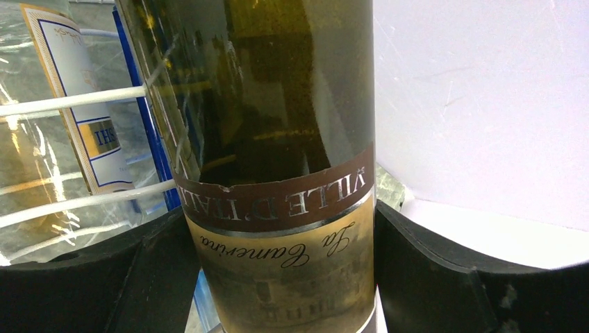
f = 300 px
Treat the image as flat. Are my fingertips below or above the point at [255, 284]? above
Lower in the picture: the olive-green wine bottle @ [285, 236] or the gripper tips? the olive-green wine bottle @ [285, 236]
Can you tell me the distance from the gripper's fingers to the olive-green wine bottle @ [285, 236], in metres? 0.070 m
